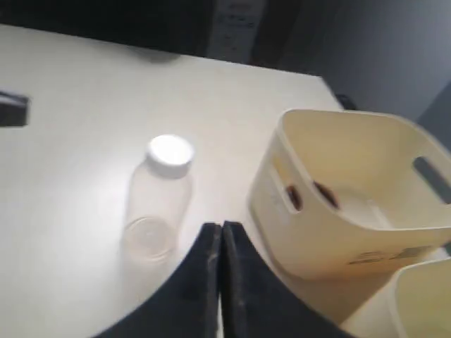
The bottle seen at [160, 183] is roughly 6 cm across.
